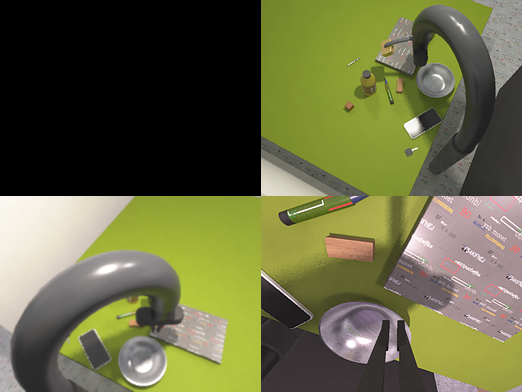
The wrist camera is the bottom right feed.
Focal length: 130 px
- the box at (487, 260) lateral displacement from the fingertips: 11.9 centimeters to the right
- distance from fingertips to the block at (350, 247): 10.8 centimeters
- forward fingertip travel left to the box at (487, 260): 5.5 centimeters
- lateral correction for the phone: left
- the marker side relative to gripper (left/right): left
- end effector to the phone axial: 7.2 centimeters
